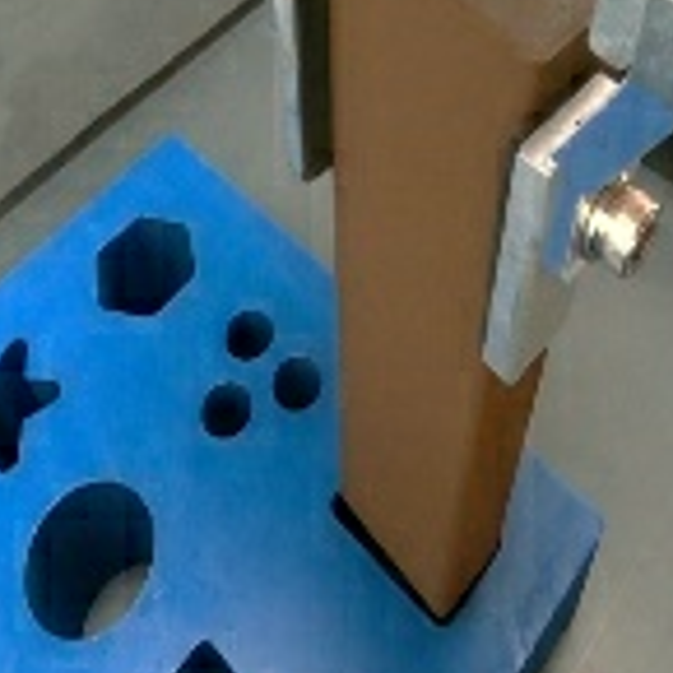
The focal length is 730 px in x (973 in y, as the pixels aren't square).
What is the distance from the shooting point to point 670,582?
269 mm

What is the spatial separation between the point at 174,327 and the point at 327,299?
60 mm

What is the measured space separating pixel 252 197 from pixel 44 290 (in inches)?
4.83

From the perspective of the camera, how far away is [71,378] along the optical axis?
0.28m

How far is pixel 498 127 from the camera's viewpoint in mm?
119

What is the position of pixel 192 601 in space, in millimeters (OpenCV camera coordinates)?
(-45, 63, 230)

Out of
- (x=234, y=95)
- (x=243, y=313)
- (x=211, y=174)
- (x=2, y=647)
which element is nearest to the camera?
(x=2, y=647)

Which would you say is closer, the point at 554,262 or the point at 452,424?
the point at 554,262

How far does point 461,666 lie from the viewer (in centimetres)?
21.3

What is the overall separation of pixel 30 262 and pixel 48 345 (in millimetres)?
38

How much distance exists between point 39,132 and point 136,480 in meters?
0.21

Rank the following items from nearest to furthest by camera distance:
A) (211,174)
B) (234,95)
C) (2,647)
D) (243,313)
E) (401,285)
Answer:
(401,285) → (2,647) → (243,313) → (211,174) → (234,95)

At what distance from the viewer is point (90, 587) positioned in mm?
283

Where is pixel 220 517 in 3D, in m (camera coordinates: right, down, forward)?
(-0.039, 0.046, 0.244)

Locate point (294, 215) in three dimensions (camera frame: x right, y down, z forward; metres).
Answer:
(-0.021, -0.046, 0.378)

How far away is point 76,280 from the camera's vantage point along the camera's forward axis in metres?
0.30

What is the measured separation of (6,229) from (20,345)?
0.401 feet

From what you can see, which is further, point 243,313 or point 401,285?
point 243,313

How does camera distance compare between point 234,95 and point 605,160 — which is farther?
point 234,95

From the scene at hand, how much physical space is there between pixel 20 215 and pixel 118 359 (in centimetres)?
15.6

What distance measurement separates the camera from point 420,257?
15.3cm

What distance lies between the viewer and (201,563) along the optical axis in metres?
0.24

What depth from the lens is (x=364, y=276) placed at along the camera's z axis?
17.2 cm
